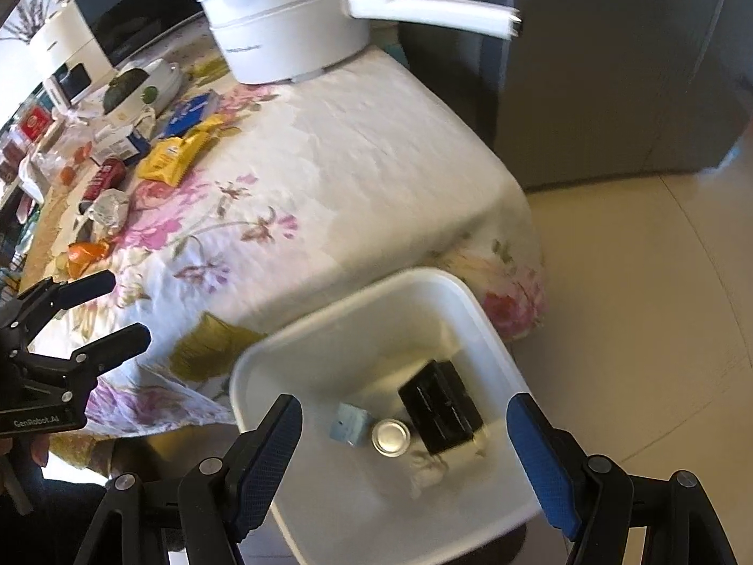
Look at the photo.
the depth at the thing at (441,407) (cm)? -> 39.7cm
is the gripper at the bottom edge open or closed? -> It's open, with its two jaws spread wide apart.
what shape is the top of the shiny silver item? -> It's round.
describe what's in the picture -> A white bin holding a few small items sits beside a table with a floral tablecloth and assorted packages, with black gripper jaws at the bottom and another black gripper at the left.
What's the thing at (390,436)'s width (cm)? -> 5.0cm
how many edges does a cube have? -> A cube has 12 edges.
